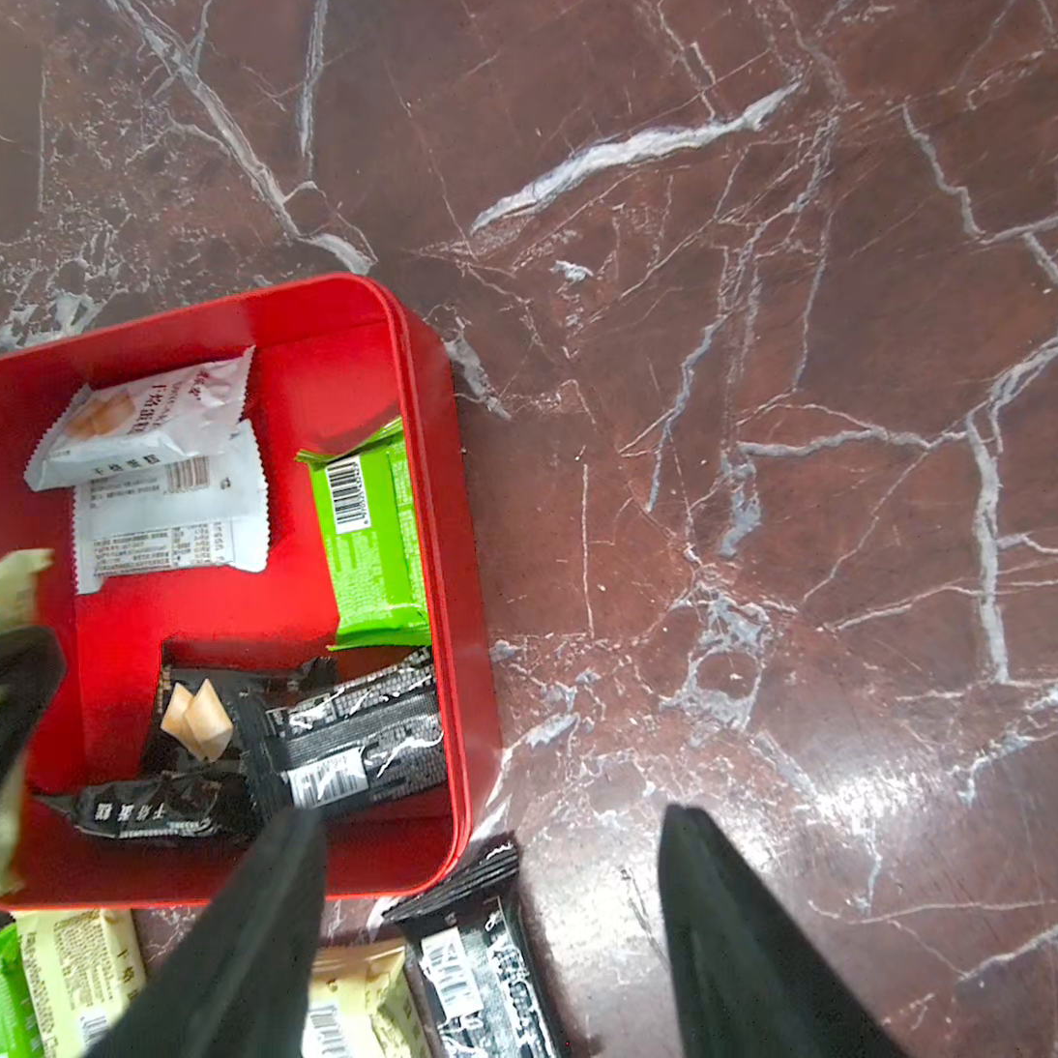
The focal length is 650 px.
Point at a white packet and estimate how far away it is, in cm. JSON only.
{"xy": [159, 419], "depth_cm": 25.6}
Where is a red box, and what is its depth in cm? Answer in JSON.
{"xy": [352, 363], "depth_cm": 27.2}
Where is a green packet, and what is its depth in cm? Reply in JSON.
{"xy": [359, 484], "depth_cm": 25.2}
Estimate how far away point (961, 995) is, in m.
0.214
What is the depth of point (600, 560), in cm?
24.8
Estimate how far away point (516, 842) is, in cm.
24.8
